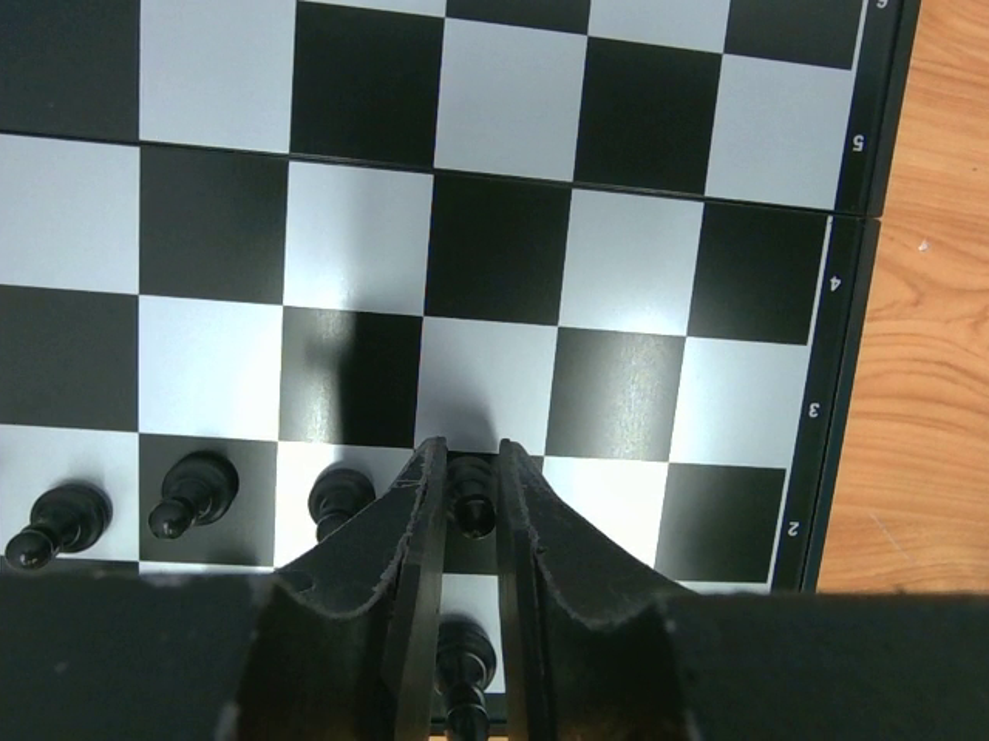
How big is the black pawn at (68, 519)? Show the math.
Physical size: about 2.4 cm
Edge pixels: (7, 550), (106, 500)
Size in the image = sqrt((106 - 7)^2 + (550 - 500)^2) = 111 px
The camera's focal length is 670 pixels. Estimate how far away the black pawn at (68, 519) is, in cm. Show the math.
Distance from the camera = focal length * physical size / size in the image = 670 * 2.4 / 111 = 14.5 cm
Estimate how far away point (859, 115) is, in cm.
15.6
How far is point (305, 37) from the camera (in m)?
0.14
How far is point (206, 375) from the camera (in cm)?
15.2
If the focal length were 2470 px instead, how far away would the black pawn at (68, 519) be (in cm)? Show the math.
Distance from the camera = focal length * physical size / size in the image = 2470 * 2.4 / 111 = 53.4 cm
